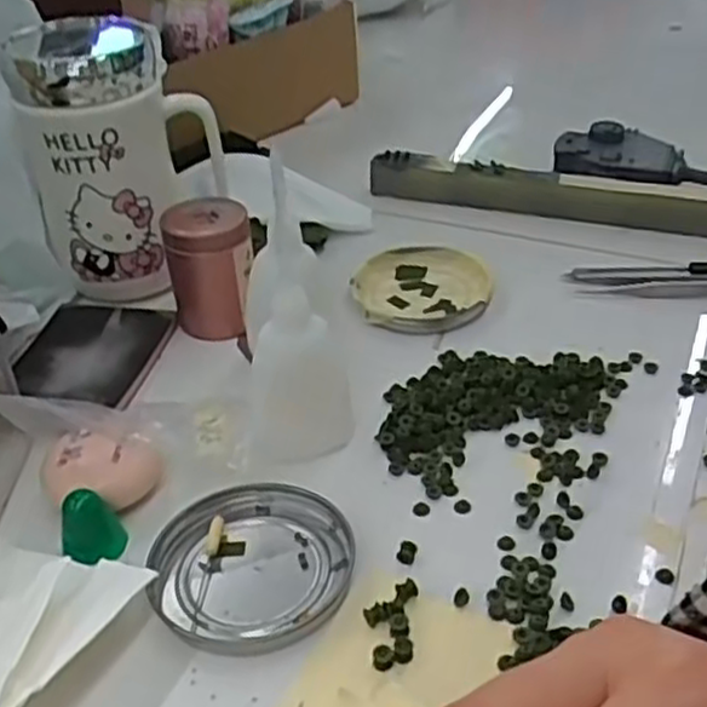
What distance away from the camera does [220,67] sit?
26.29 inches

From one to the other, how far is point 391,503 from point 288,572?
0.06 meters

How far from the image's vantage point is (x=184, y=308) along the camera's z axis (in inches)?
18.97

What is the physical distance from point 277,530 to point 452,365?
0.14 m

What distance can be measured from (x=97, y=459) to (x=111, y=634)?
3.28 inches

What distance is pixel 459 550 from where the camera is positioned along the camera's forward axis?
0.35 m

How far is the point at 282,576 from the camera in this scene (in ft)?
1.14

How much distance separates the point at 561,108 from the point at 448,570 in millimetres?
775

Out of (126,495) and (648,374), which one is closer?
(126,495)

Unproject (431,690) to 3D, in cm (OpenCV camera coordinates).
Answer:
(2.8, 11.9, 30.3)

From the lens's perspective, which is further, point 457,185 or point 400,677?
point 457,185

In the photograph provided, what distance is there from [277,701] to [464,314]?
0.24 metres

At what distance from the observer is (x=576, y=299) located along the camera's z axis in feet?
1.63

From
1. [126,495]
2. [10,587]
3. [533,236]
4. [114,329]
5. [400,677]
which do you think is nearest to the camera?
[400,677]

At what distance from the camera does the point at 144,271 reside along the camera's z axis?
1.647 feet

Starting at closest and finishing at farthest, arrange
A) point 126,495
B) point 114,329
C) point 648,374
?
1. point 126,495
2. point 648,374
3. point 114,329

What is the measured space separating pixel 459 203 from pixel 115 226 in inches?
9.21

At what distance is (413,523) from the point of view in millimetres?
365

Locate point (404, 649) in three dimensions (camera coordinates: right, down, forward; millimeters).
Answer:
(18, 106, 308)

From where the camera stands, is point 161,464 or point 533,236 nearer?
point 161,464

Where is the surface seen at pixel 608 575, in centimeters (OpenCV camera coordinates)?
(10.0, 8.7, 33.4)

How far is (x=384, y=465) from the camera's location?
39.3 cm

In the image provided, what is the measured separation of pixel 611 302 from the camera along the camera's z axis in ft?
1.61
